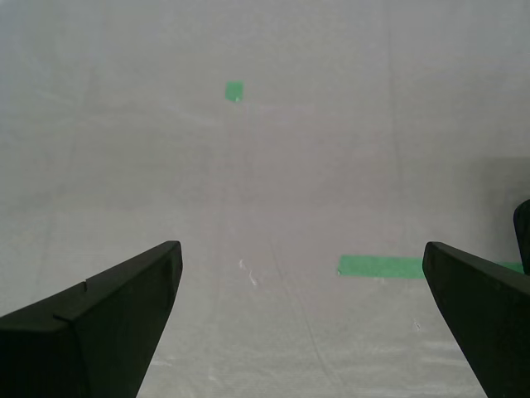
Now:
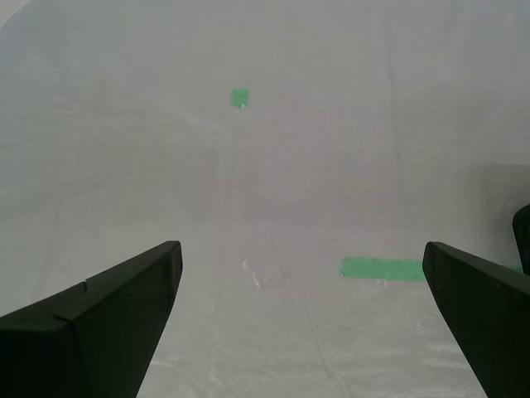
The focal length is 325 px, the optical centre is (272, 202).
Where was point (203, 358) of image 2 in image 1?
[201, 357]
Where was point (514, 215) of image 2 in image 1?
[515, 210]
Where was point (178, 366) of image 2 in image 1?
[176, 365]
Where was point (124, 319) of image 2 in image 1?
on the gripper
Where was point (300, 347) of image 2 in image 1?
[297, 346]
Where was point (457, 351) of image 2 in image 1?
[454, 350]
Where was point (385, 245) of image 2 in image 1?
[383, 243]
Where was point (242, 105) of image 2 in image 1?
[236, 99]
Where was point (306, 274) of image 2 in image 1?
[303, 273]
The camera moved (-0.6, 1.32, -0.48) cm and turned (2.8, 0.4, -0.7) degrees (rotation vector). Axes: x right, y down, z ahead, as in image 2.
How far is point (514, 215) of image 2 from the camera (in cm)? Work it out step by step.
In image 1: (515, 210)
Lens distortion: small
Corrected for the turn = (515, 210) rotated by (-2.8, -0.4, 0.7) degrees = (512, 229)
Parallax in y = 229 - 215 = 14 px
Pixels from centre = 229 - 202 = 27 px
Depth = (focal length * move down - pixels from centre * move ahead) / parallax = (325 * 1.32 - 27 * (-0.48)) / 14 = (429 - (-12.96)) / 14 = 441.96 / 14 = 31.6 cm
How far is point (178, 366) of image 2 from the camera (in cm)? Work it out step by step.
In image 1: (176, 365)
Lens distortion: small
Corrected for the turn = (176, 365) rotated by (-2.8, -0.4, 0.7) degrees = (169, 385)
Parallax in y = 385 - 366 = 19 px
Pixels from centre = 385 - 202 = 183 px
Depth = (focal length * move down - pixels from centre * move ahead) / parallax = (325 * 1.32 - 183 * (-0.48)) / 19 = (429 - (-87.84)) / 19 = 516.84 / 19 = 27.2 cm
